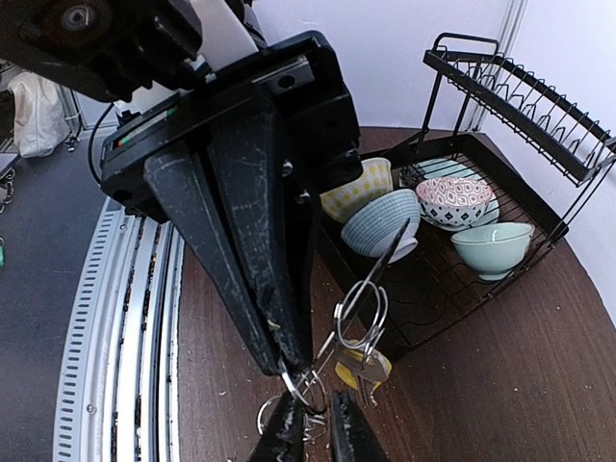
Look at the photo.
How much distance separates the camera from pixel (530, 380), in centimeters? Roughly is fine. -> approximately 34 centimeters
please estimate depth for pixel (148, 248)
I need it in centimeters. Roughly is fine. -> approximately 43 centimeters
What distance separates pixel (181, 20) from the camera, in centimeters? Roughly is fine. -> approximately 6 centimeters
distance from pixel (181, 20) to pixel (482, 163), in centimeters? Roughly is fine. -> approximately 65 centimeters
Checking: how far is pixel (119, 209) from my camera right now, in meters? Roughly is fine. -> approximately 0.48 meters
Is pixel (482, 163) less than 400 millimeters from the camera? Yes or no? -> no
